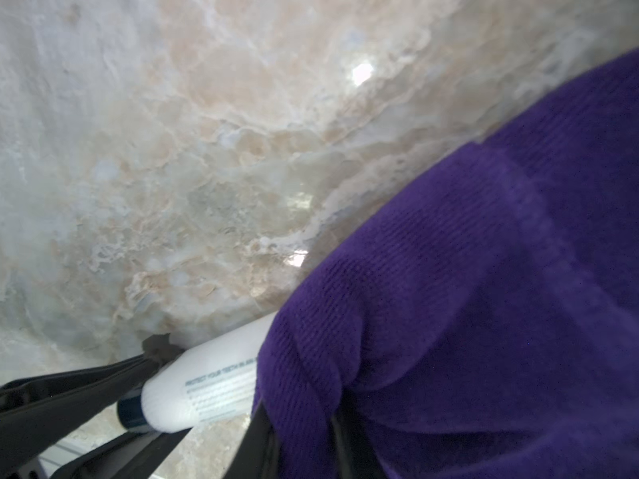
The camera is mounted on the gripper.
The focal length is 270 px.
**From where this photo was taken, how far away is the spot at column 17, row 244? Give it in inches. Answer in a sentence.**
The spot at column 17, row 244 has a depth from the camera of 5.5 in.

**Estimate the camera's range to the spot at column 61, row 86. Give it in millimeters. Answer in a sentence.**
From the lens, the spot at column 61, row 86 is about 104 mm away.

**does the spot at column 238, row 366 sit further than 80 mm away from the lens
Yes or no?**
yes

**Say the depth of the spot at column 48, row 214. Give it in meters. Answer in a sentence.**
The spot at column 48, row 214 is at a depth of 0.128 m.

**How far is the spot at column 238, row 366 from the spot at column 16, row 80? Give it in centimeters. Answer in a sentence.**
The straight-line distance between the spot at column 238, row 366 and the spot at column 16, row 80 is 14.3 cm.

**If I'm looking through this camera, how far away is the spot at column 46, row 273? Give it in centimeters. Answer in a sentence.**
The spot at column 46, row 273 lies at roughly 14.3 cm from the camera.

